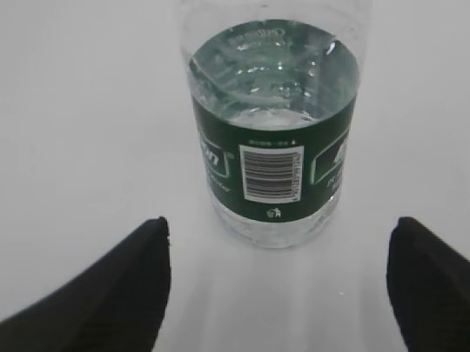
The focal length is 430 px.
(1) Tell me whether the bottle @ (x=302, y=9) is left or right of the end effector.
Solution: right
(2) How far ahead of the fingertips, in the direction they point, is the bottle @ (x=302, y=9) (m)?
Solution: 0.245 metres
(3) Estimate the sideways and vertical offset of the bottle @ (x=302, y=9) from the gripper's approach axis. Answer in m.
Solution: 0.025 metres right and 0.031 metres up
